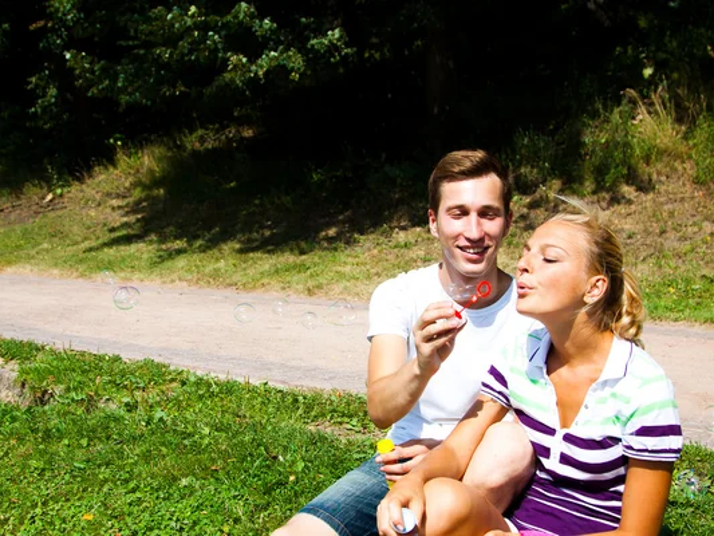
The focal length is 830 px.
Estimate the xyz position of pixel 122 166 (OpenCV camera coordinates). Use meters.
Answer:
(-4.81, -2.08, 16.92)

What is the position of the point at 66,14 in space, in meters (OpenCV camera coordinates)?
(-4.63, -4.04, 13.10)

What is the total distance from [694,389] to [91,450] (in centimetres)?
368

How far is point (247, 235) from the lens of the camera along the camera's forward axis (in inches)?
468

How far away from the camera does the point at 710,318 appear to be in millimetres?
6828

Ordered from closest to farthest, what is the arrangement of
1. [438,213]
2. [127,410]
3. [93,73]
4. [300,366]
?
[438,213]
[127,410]
[300,366]
[93,73]

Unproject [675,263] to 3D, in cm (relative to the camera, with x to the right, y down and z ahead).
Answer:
(323, -5, 841)

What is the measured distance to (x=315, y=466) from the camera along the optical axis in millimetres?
4053

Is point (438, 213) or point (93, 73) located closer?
point (438, 213)

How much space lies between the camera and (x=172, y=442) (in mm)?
4357

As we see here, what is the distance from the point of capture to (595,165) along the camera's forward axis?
10.5m

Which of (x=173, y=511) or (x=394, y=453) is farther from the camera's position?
(x=173, y=511)

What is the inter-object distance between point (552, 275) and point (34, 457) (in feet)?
10.2

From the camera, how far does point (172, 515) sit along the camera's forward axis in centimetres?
372

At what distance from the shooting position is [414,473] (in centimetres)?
245

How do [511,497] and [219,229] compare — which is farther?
[219,229]

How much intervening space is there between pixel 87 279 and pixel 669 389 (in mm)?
9394

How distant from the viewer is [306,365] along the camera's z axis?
607 cm

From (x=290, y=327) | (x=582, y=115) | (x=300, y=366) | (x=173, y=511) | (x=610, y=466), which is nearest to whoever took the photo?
(x=610, y=466)

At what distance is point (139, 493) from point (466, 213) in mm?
2134

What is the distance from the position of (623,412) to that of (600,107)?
951 cm

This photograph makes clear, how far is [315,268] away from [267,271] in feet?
2.01

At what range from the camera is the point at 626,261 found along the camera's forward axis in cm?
865
